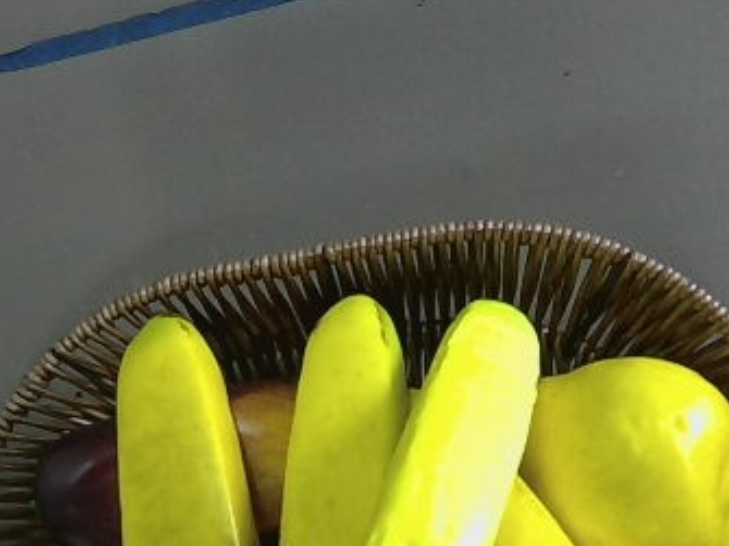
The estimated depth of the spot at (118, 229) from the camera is 419mm.
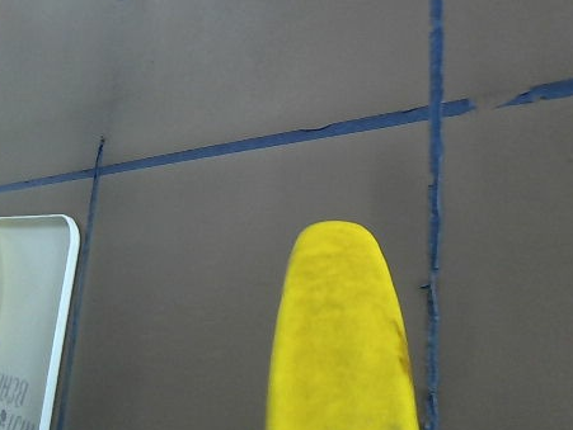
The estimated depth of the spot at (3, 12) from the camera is 911mm.
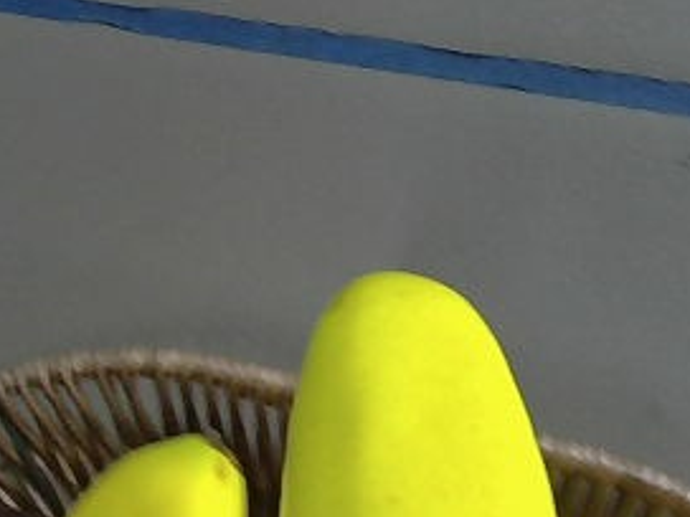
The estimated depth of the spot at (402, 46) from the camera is 359mm.
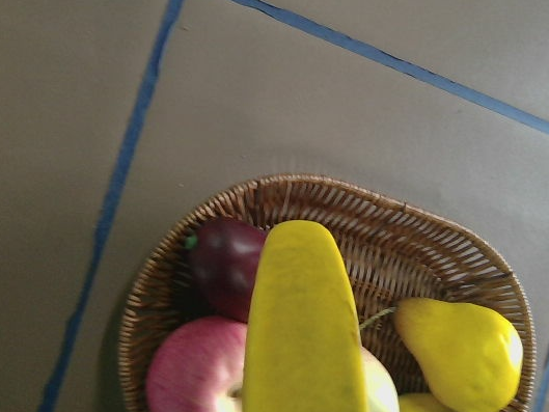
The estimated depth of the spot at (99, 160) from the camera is 327mm.
